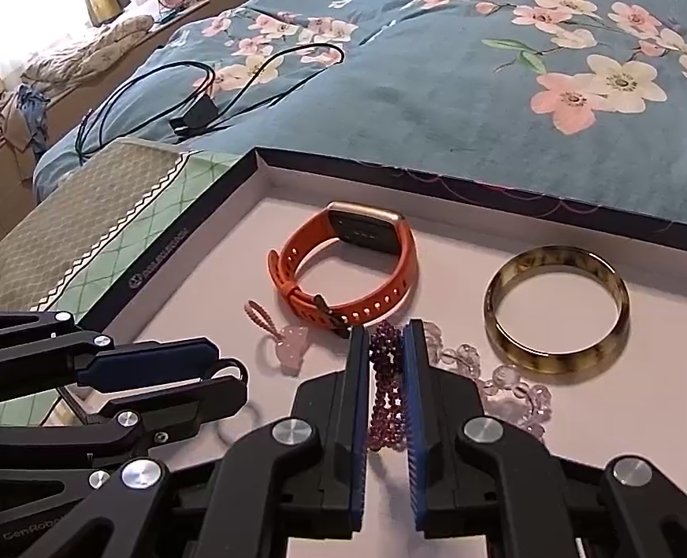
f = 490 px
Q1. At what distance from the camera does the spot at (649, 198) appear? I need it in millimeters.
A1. 308 millimetres

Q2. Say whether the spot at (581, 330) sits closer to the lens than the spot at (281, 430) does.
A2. no

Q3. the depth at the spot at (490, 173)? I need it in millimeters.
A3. 383 millimetres

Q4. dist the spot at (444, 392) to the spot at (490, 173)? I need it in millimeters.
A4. 325 millimetres

